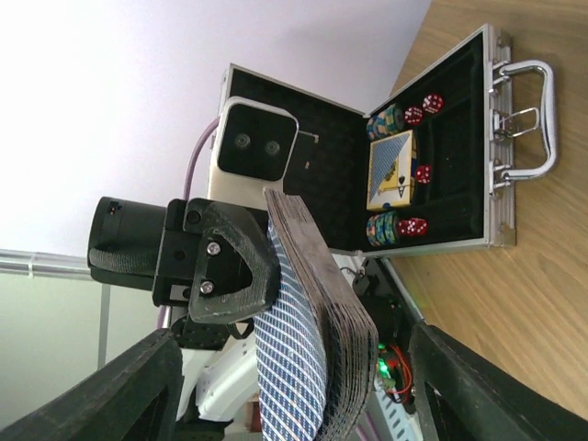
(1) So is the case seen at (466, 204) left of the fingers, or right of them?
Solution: right
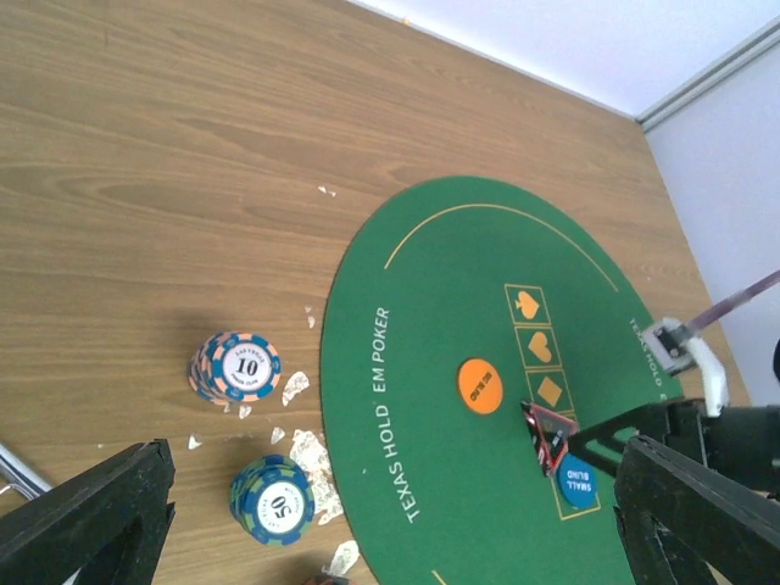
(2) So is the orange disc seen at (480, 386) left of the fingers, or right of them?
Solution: right
